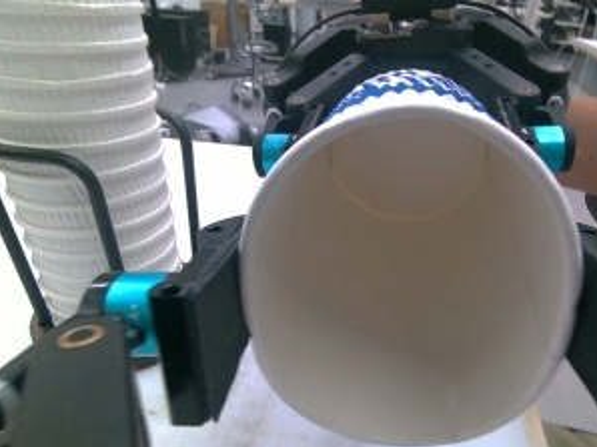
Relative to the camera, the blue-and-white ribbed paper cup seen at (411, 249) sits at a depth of 142 millimeters.
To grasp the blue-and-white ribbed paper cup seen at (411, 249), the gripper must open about 69 millimeters.
